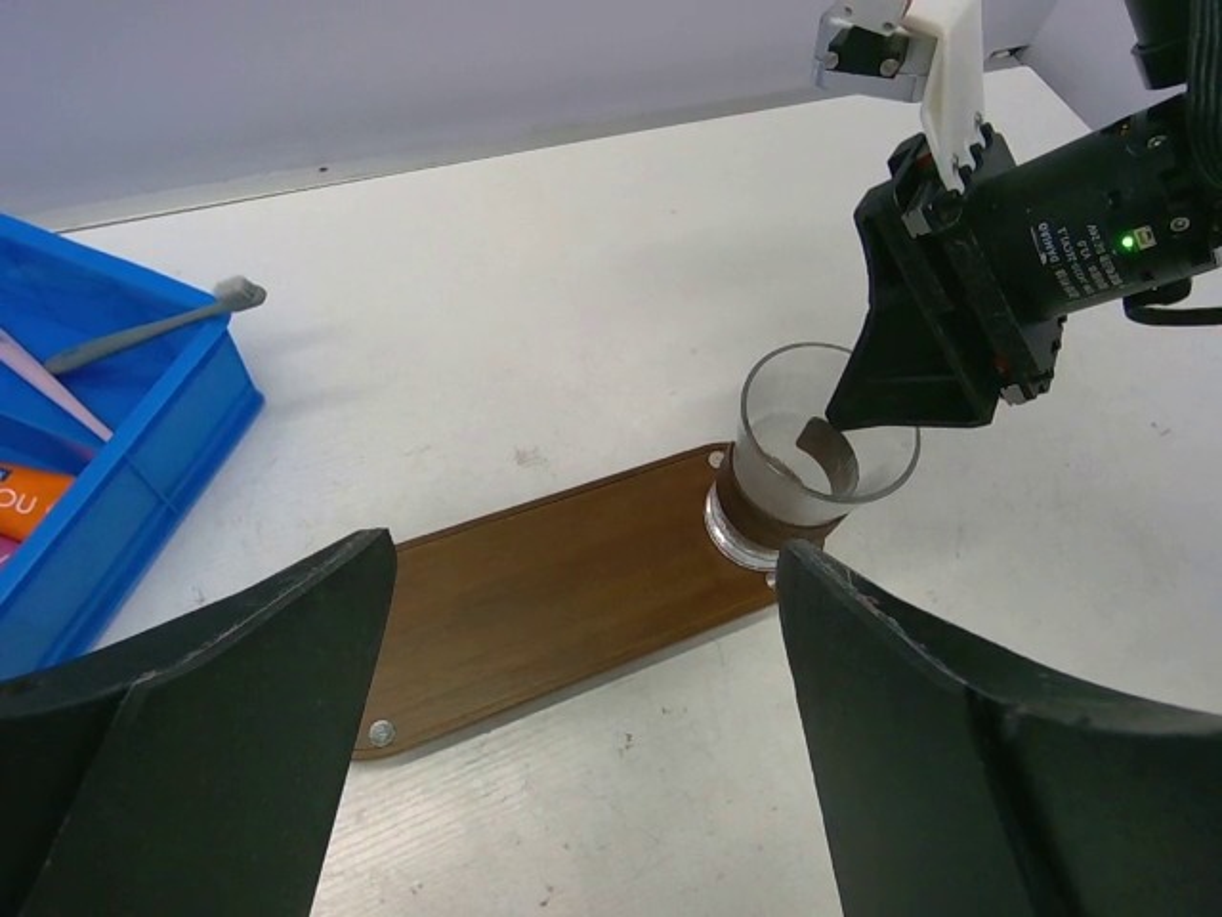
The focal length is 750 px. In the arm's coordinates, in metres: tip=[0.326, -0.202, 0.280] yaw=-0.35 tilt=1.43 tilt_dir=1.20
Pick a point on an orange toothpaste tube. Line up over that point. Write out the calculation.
Orange toothpaste tube: at (31, 491)
Where the gripper would land: (526, 769)
Error right in the picture ≈ -0.264 m
Error up in the picture ≈ 0.117 m
Picture right, in the arm's axes = (cos(yaw), sin(yaw)) = (cos(-0.35), sin(-0.35)) = (0.939, -0.343)
Picture up, in the arm's axes = (-sin(yaw), cos(yaw)) = (0.343, 0.939)
Move = error right × picture right + error up × picture up = -0.264 × (0.939, -0.343) + 0.117 × (0.343, 0.939) = (-0.208, 0.200) m
New position = tip + move = (0.326, -0.202) + (-0.208, 0.200) = (0.118, -0.002) m
Distance to move = √((-0.208)² + 0.200²) = 0.289 m
Lined up before moving (within 0.02 m)? 0.289 ≥ 0.02, so no
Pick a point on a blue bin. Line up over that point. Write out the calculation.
Blue bin: at (176, 400)
Where the gripper would land: (526, 769)
Error right in the picture ≈ -0.186 m
Error up in the picture ≈ 0.149 m
Picture right, in the arm's axes = (cos(yaw), sin(yaw)) = (cos(-0.35), sin(-0.35)) = (0.939, -0.343)
Picture up, in the arm's axes = (-sin(yaw), cos(yaw)) = (0.343, 0.939)
Move = error right × picture right + error up × picture up = -0.186 × (0.939, -0.343) + 0.149 × (0.343, 0.939) = (-0.124, 0.204) m
New position = tip + move = (0.326, -0.202) + (-0.124, 0.204) = (0.202, 0.002) m
Distance to move = √((-0.124)² + 0.204²) = 0.239 m
Lined up before moving (within 0.02 m)? 0.239 ≥ 0.02, so no
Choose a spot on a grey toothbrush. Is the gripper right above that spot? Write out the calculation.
Grey toothbrush: at (235, 295)
Where the gripper would land: (526, 769)
Error right in the picture ≈ -0.158 m
Error up in the picture ≈ 0.188 m
Picture right, in the arm's axes = (cos(yaw), sin(yaw)) = (cos(-0.35), sin(-0.35)) = (0.939, -0.343)
Picture up, in the arm's axes = (-sin(yaw), cos(yaw)) = (0.343, 0.939)
Move = error right × picture right + error up × picture up = -0.158 × (0.939, -0.343) + 0.188 × (0.343, 0.939) = (-0.084, 0.231) m
New position = tip + move = (0.326, -0.202) + (-0.084, 0.231) = (0.242, 0.029) m
Distance to move = √((-0.084)² + 0.231²) = 0.246 m
Lined up (within 0.02 m)? 0.246 ≥ 0.02, so no
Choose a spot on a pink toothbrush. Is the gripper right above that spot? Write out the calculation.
Pink toothbrush: at (35, 381)
Where the gripper would land: (526, 769)
Error right in the picture ≈ -0.295 m
Error up in the picture ≈ 0.190 m
Picture right, in the arm's axes = (cos(yaw), sin(yaw)) = (cos(-0.35), sin(-0.35)) = (0.939, -0.343)
Picture up, in the arm's axes = (-sin(yaw), cos(yaw)) = (0.343, 0.939)
Move = error right × picture right + error up × picture up = -0.295 × (0.939, -0.343) + 0.190 × (0.343, 0.939) = (-0.212, 0.280) m
New position = tip + move = (0.326, -0.202) + (-0.212, 0.280) = (0.114, 0.078) m
Distance to move = √((-0.212)² + 0.280²) = 0.351 m
Lined up (within 0.02 m)? 0.351 ≥ 0.02, so no
